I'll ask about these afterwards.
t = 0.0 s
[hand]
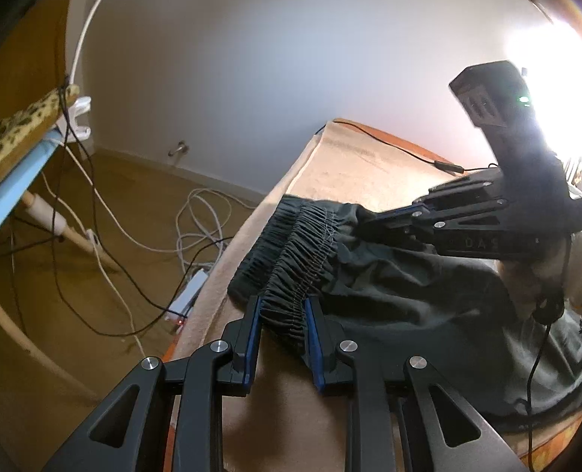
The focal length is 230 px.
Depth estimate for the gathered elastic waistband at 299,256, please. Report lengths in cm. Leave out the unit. 14.5
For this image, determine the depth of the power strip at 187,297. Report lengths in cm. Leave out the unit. 44.0
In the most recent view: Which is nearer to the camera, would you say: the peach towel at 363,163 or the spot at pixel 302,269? spot at pixel 302,269
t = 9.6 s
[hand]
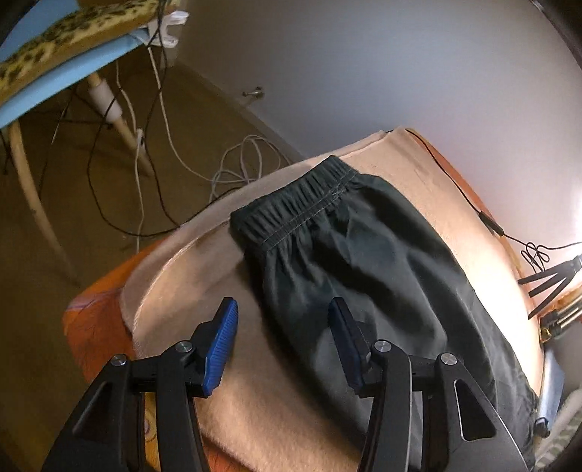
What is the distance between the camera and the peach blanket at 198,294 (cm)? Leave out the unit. 11.8
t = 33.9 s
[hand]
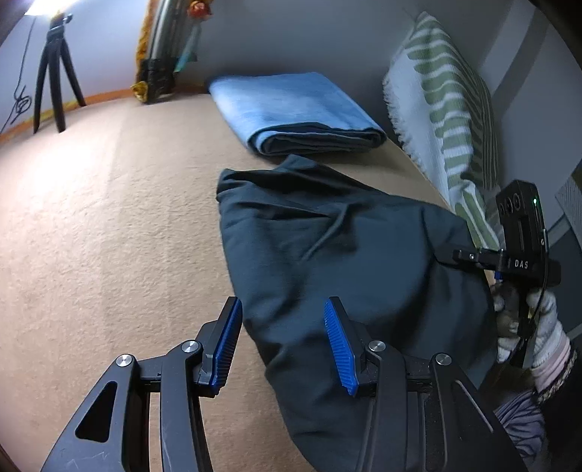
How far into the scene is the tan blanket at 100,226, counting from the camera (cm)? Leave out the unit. 14.3
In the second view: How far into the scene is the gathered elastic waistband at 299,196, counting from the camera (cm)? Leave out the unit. 15.3
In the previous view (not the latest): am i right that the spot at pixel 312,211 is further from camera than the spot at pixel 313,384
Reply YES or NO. YES
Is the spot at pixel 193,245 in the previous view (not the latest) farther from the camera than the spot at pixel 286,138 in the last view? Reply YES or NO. NO
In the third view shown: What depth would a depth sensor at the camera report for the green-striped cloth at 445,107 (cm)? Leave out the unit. 40.9
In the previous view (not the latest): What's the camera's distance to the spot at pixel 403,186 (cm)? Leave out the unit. 25.2
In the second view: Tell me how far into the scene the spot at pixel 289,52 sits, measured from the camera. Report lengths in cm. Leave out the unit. 52.5
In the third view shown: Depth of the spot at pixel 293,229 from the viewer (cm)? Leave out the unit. 16.7
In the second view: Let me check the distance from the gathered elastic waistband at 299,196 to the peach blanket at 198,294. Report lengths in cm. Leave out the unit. 8.9
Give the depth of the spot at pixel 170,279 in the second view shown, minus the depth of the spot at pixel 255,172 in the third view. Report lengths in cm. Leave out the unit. -7.3
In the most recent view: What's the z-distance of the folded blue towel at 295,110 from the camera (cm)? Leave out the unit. 32.8
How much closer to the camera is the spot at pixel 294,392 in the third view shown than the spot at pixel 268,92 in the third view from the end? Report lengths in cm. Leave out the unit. 39.3
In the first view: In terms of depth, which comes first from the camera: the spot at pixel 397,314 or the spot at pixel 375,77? spot at pixel 397,314
